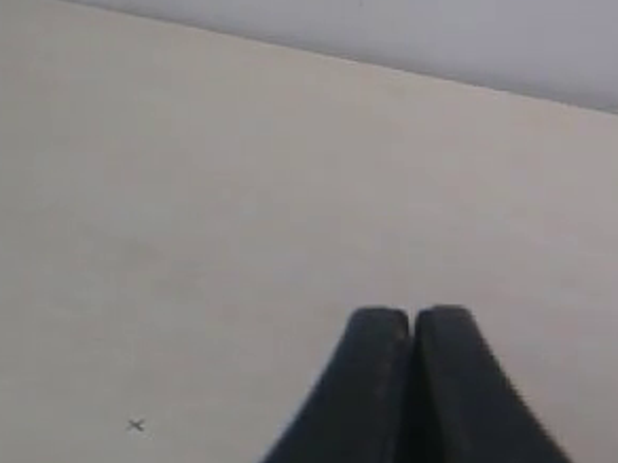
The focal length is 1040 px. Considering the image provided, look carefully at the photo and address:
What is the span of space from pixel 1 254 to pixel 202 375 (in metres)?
0.160

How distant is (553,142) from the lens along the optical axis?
681 millimetres

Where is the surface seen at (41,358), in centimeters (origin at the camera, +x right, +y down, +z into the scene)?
(-12.7, 5.9, 52.8)

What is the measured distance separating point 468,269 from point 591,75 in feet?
0.742

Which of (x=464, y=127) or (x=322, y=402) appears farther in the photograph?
(x=464, y=127)

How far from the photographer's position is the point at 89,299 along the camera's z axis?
1.852 feet

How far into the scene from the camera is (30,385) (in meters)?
0.513

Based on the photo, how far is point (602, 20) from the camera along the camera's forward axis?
68.8 centimetres

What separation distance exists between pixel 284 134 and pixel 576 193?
201mm

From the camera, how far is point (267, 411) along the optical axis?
49.0 centimetres

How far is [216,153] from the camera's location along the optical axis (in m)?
0.689

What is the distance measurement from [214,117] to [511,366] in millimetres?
314

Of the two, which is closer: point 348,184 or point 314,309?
point 314,309

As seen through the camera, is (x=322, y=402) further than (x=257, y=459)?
No

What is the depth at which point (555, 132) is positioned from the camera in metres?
0.694

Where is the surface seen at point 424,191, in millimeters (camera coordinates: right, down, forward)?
(70, -24, 638)

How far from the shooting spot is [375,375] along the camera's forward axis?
0.100 metres
